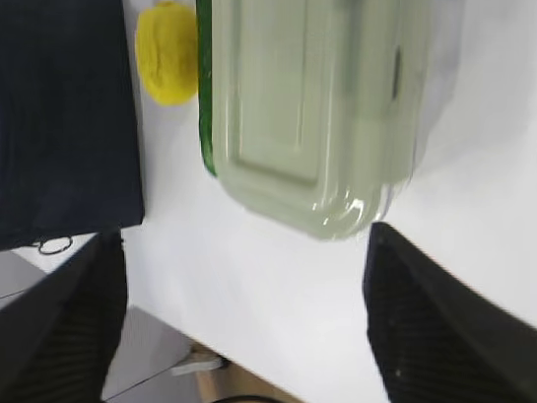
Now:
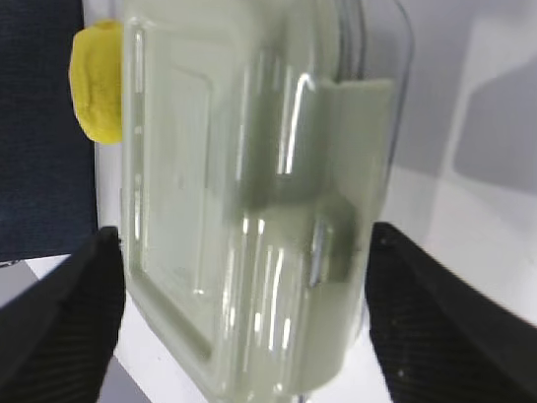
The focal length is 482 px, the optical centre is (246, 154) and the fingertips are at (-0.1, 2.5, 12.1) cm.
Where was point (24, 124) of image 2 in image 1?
[84, 108]
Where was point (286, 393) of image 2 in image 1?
[378, 183]
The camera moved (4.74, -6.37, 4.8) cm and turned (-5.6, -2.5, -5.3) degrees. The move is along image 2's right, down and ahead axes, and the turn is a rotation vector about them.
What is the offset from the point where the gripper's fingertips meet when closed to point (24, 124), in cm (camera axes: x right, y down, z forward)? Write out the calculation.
Match in image 1: (84, 108)
Lens distortion: small
Corrected for the turn = (84, 108) rotated by (5.6, 2.5, 5.3) degrees = (112, 47)
Parallax in x = 112 - 24 = 88 px
Pixels from centre = 112 - 246 = -134 px
Depth = (focal length · move right - pixels from centre · move ahead) / parallax = (482 · 4.74 - (-134) · 4.8) / 88 = (2284.68 - (-643.2)) / 88 = 2927.88 / 88 = 33.3 cm
Right of the camera = (x - centre x) · depth / focal length = (24 - 246) · 33.3 / 482 = -15.3 cm
Down from the camera = (y - centre y) · depth / focal length = (124 - 154) · 33.3 / 482 = -2.1 cm
From the fingertips = (right, down, depth) - fingertips = (-15.3, -2.1, 33.3) - (-0.1, 2.5, 12.1) = (-15.2, -4.6, 21.2) cm
Between the fingers? no
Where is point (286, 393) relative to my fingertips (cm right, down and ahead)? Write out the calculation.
Match in image 1: (378, 183)
Lens distortion: small
Corrected for the turn = (378, 183) rotated by (5.6, 2.5, 5.3) degrees = (399, 149)
Parallax in y = 149 - 393 = -244 px
Pixels from centre = 149 - 154 = -5 px
Depth = (focal length · move down - pixels from centre · move ahead) / parallax = (482 · (-6.37) - (-5) · 4.8) / (-244) = (-3070.34 - (-24)) / (-244) = -3046.34 / (-244) = 12.5 cm
Right of the camera = (x - centre x) · depth / focal length = (286 - 246) · 12.5 / 482 = 1.0 cm
Down from the camera = (y - centre y) · depth / focal length = (393 - 154) · 12.5 / 482 = 6.2 cm
From the fingertips = (right, down, depth) - fingertips = (1.0, 6.2, 12.5) - (-0.1, 2.5, 12.1) = (1.1, 3.7, 0.4) cm
Between the fingers? no
